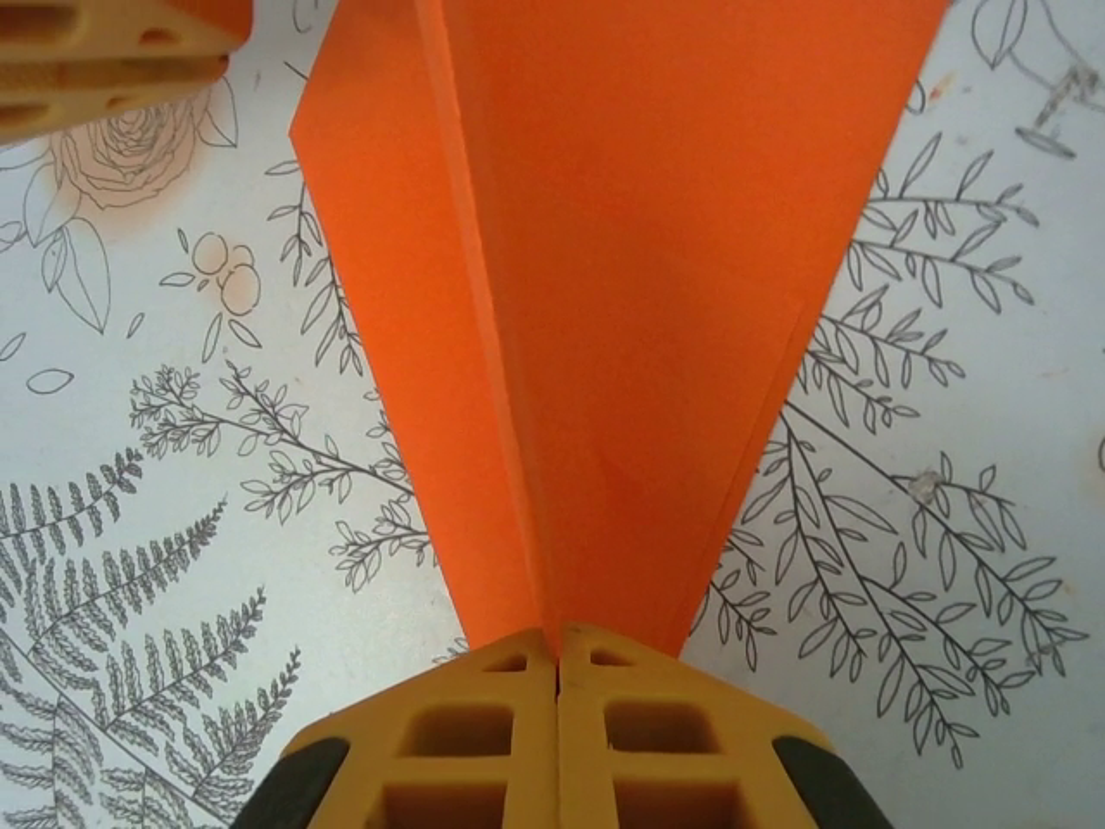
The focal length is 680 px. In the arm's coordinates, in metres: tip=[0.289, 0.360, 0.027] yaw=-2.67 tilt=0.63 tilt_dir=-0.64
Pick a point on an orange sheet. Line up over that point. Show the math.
Orange sheet: at (589, 206)
Spot straight below the gripper: (580, 642)
Error right in the picture ≈ 0.003 m
Error up in the picture ≈ 0.068 m
Picture right, in the arm's axes = (cos(yaw), sin(yaw)) = (cos(-2.67), sin(-2.67)) = (-0.891, -0.454)
Picture up, in the arm's axes = (-sin(yaw), cos(yaw)) = (0.454, -0.891)
Move = error right × picture right + error up × picture up = 0.003 × (-0.891, -0.454) + 0.068 × (0.454, -0.891) = (0.028, -0.062) m
Goal = tip + move = (0.289, 0.360) + (0.028, -0.062) = (0.317, 0.298) m
Length of the move = √(0.028² + (-0.062)²) = 0.068 m
Already lined up (within 0.02 m)? 0.068 ≥ 0.02, so no
